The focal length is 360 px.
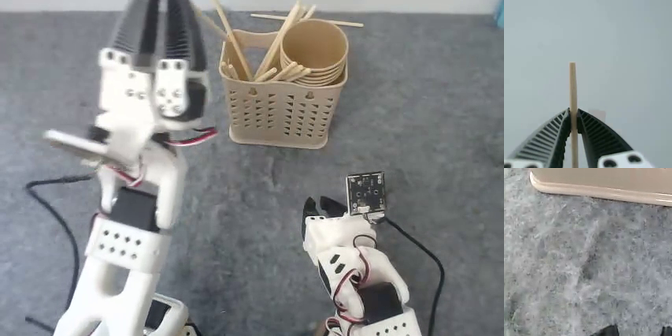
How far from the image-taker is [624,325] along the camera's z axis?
185mm

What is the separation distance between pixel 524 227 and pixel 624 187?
0.223 feet

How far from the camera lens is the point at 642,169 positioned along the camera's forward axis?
205 millimetres

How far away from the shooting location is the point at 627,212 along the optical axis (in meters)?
0.223

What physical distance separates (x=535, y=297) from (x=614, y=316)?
0.161ft

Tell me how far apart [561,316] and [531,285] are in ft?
0.094

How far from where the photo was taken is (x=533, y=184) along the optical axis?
257 mm

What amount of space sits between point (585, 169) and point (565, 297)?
0.077 metres

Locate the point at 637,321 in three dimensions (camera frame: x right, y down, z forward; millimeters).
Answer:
(25, 36, 183)

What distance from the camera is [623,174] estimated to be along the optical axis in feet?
0.706

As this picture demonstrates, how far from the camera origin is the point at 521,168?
0.890 feet

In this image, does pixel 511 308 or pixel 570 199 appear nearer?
pixel 511 308

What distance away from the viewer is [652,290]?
7.48 inches

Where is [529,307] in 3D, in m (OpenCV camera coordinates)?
(-0.032, 0.031, 0.209)

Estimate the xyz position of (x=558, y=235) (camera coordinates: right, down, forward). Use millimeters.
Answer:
(-18, -10, 229)

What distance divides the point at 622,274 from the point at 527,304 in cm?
5.5

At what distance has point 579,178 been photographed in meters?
0.235

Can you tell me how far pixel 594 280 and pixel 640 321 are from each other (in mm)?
37

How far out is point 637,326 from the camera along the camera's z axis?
0.182m
